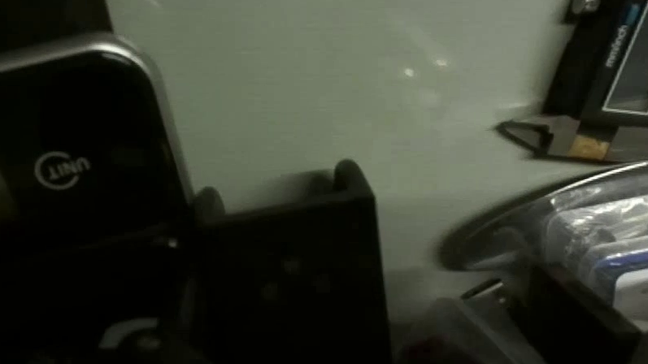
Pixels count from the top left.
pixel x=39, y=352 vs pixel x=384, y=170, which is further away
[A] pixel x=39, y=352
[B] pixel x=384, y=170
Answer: [B] pixel x=384, y=170
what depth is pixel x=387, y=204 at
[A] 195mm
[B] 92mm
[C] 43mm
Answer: [A] 195mm
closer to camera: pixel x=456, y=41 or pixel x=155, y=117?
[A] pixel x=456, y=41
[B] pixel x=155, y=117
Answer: [B] pixel x=155, y=117
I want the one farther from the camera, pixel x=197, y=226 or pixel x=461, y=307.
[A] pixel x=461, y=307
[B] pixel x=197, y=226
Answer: [A] pixel x=461, y=307
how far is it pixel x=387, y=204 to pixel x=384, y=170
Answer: 13mm
